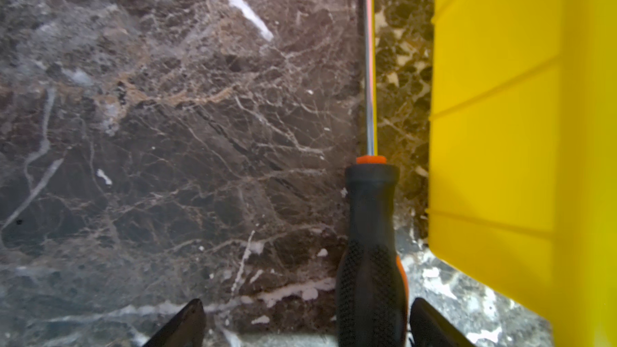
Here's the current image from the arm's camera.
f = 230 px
**Question:** Which way, right or left, should the bin at (515, 160) be shifted to be centred horizontally in the image?
**Answer:** Left.

**Question:** Which side of the bin at (515, 160) is the screwdriver at (371, 264) on in the image, left or right?
**Answer:** Left.

**Question:** To get the screwdriver at (371, 264) onto the bin at (515, 160), is the required image direction down or up?
**Answer:** Up.

